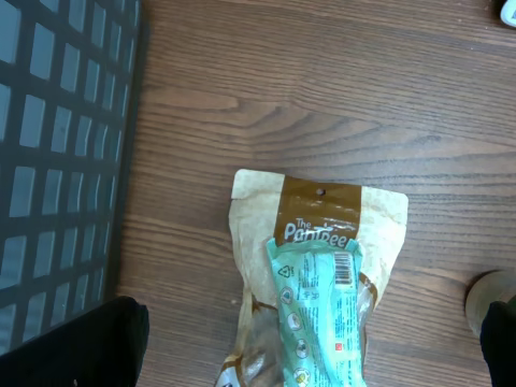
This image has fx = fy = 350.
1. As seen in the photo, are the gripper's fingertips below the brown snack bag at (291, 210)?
yes
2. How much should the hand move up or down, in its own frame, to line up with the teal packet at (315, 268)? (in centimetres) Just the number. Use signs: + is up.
-9.5
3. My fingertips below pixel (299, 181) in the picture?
yes
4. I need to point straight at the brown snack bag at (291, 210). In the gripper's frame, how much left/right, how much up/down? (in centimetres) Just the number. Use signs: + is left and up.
1.5, -6.8
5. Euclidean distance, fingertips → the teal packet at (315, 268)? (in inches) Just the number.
6.8
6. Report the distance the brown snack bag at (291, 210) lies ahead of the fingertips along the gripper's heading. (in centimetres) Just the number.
18.5
